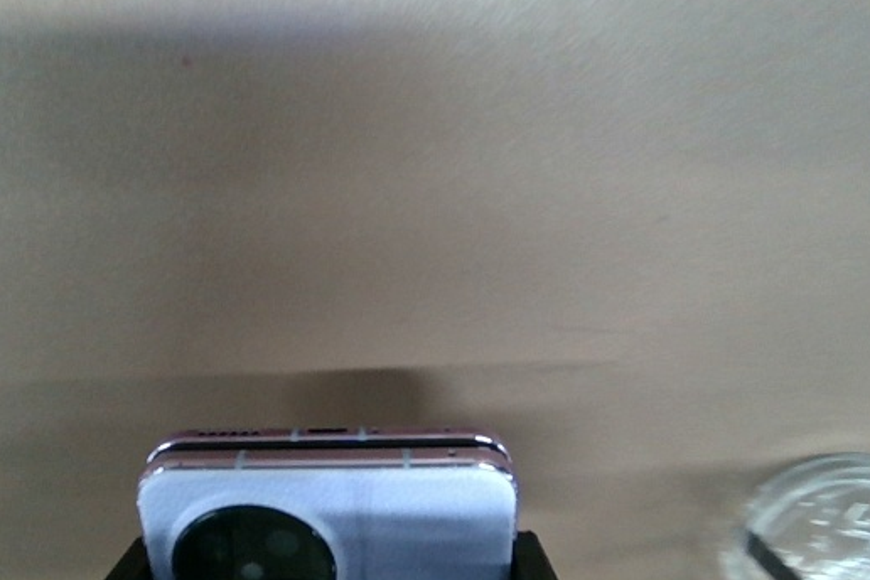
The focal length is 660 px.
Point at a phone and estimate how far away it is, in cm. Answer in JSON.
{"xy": [332, 560], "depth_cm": 13.0}
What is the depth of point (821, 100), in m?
0.150
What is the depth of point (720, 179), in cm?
15.7
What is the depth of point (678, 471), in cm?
19.0
